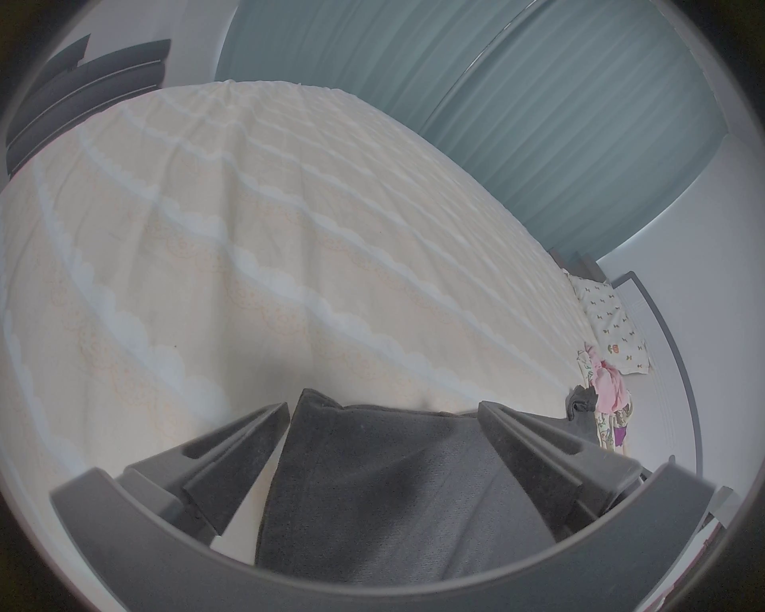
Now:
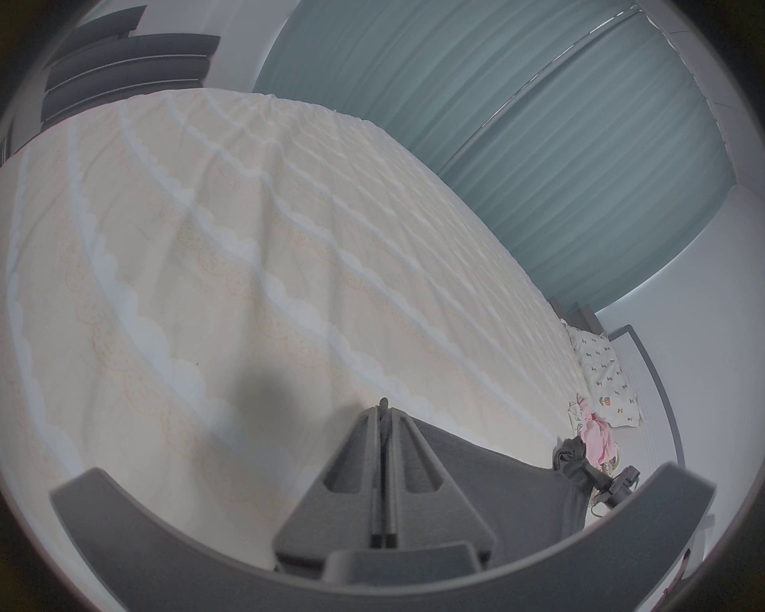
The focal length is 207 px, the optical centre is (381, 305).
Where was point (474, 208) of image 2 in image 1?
[461, 163]
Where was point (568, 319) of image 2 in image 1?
[570, 269]
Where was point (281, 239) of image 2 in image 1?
[248, 212]
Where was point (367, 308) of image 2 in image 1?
[347, 268]
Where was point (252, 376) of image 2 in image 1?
[229, 350]
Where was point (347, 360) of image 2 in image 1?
[329, 322]
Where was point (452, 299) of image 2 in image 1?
[442, 252]
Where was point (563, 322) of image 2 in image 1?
[565, 271]
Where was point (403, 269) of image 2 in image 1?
[385, 226]
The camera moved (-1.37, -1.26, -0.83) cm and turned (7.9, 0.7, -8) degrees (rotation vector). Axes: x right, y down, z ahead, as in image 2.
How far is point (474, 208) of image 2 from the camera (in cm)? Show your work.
Same point in image 1: (461, 163)
Lens distortion: too large to triangulate
Depth by eye ~ 118.7 cm
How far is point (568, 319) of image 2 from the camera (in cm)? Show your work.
Same point in image 1: (570, 269)
Lens distortion: too large to triangulate
Depth by eye ~ 122.7 cm
